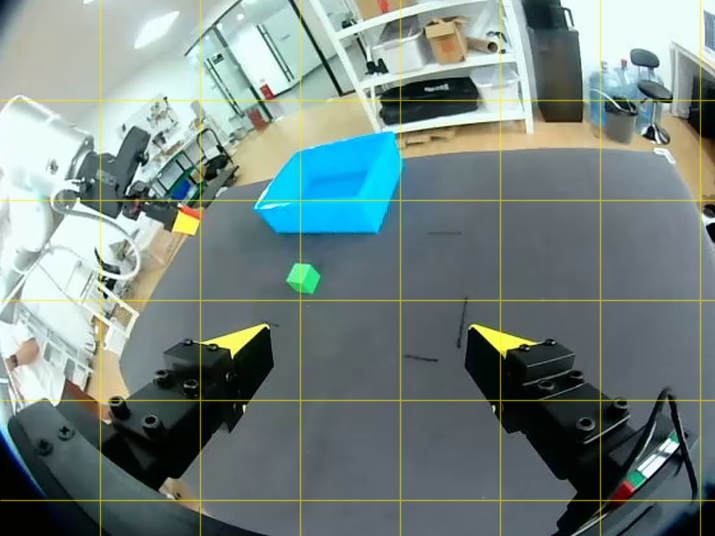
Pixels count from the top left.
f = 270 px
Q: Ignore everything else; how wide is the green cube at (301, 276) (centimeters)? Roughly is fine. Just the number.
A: 5
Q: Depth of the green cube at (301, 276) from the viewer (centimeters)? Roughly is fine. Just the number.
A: 35
